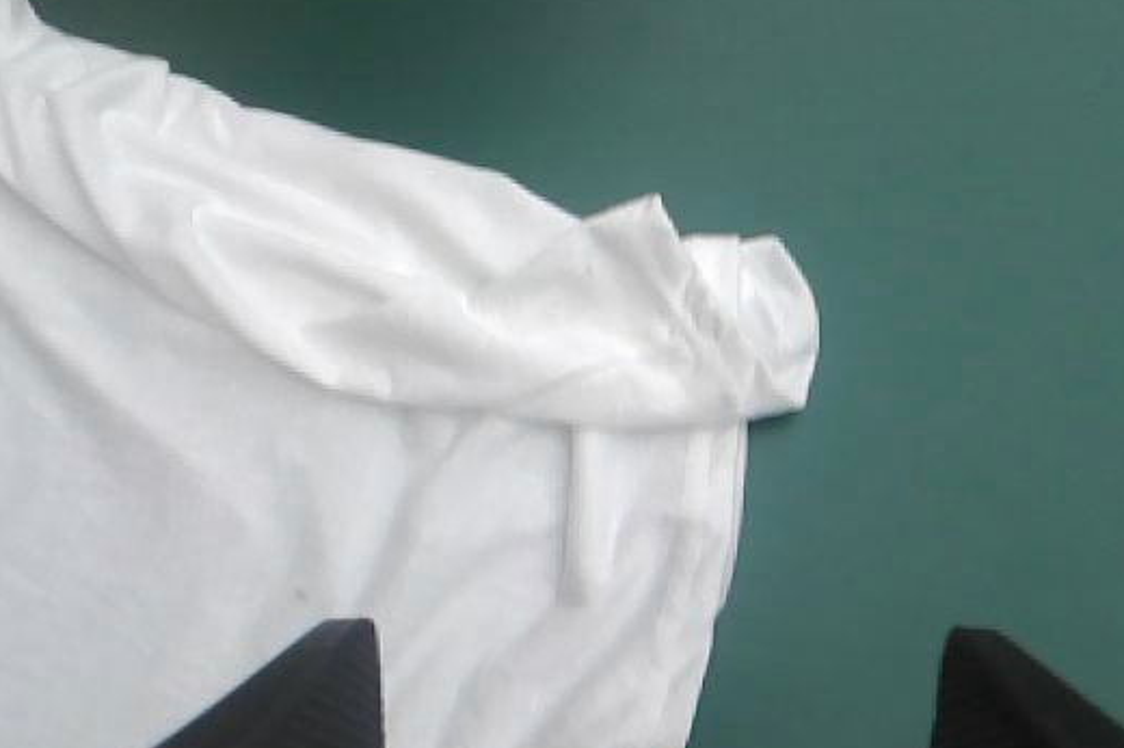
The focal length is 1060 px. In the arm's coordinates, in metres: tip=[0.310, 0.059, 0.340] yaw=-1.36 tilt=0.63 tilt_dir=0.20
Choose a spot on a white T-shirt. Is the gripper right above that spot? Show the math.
White T-shirt: pixel (297, 372)
Where the gripper would land: (638, 705)
Error right in the picture ~ -0.128 m
Error up in the picture ~ 0.114 m
Picture right, in the arm's axes = (cos(yaw), sin(yaw)) = (cos(-1.36), sin(-1.36)) = (0.209, -0.978)
Picture up, in the arm's axes = (-sin(yaw), cos(yaw)) = (0.978, 0.209)
Move = error right * picture right + error up * picture up = -0.128 * (0.209, -0.978) + 0.114 * (0.978, 0.209) = (0.085, 0.149) m
Goal = tip + move = (0.310, 0.059) + (0.085, 0.149) = (0.395, 0.208) m
Distance to move = sqrt(0.085**2 + 0.149**2) = 0.172 m
Lined up (within 0.02 m)? 0.172 >= 0.02, so no
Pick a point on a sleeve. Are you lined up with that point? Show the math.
Sleeve: pixel (403, 275)
Where the gripper would land: (638, 705)
Error right in the picture ~ -0.093 m
Error up in the picture ~ 0.154 m
Picture right, in the arm's axes = (cos(yaw), sin(yaw)) = (cos(-1.36), sin(-1.36)) = (0.209, -0.978)
Picture up, in the arm's axes = (-sin(yaw), cos(yaw)) = (0.978, 0.209)
Move = error right * picture right + error up * picture up = -0.093 * (0.209, -0.978) + 0.154 * (0.978, 0.209) = (0.131, 0.123) m
Goal = tip + move = (0.310, 0.059) + (0.131, 0.123) = (0.441, 0.182) m
Distance to move = sqrt(0.131**2 + 0.123**2) = 0.180 m
Lined up (within 0.02 m)? 0.180 >= 0.02, so no
